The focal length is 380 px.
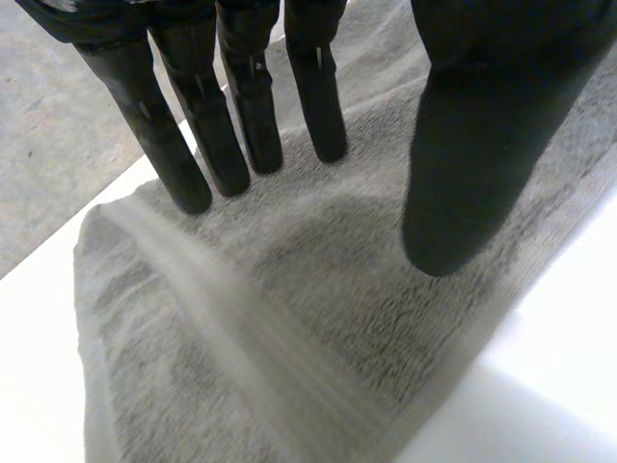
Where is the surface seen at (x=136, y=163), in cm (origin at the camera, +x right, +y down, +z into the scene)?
(-27.9, -11.5, 60.7)

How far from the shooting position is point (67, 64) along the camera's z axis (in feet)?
1.768

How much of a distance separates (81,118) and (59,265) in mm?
254

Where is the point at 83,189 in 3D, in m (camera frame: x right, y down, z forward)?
(-0.350, -0.070, 0.582)

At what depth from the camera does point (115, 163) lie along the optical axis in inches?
23.65

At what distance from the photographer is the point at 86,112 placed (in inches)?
22.18

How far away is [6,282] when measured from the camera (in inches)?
19.91

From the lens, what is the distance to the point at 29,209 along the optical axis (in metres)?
0.546

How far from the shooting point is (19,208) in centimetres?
53.9

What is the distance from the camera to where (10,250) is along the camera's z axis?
1.777 feet

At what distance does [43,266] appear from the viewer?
18.23 inches

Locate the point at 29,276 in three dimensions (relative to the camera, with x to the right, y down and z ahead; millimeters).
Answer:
(-347, 52, 465)

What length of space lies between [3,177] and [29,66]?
0.157 m

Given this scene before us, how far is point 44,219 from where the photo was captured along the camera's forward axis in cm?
56.0
